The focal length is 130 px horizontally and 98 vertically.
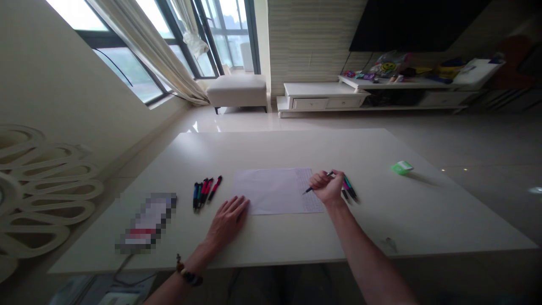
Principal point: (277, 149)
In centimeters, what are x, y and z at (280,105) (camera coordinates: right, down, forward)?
(3.8, -71.2, 163.0)

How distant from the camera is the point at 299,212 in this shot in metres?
0.420

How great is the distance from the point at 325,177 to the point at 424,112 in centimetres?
206.7

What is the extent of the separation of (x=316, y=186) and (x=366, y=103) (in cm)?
186.2

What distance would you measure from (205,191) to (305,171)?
380 millimetres

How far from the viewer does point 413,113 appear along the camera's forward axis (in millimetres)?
1586

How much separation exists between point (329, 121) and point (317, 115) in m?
0.190

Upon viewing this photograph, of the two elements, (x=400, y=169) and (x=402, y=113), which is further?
(x=402, y=113)

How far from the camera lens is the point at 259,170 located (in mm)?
550

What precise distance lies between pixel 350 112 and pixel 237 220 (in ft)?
6.187

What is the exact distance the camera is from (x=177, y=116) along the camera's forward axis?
163.1 cm

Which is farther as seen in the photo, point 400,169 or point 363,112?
point 363,112

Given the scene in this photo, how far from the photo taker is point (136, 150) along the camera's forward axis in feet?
4.074

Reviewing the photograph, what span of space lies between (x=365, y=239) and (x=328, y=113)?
171.9 centimetres

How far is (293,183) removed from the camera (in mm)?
492

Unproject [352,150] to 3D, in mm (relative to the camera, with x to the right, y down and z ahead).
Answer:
(1020, 9, 1841)

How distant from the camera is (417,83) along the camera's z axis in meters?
1.543

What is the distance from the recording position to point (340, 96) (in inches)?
57.94

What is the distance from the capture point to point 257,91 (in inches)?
57.61

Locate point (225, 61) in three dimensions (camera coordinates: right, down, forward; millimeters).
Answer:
(-1348, -3054, 3471)
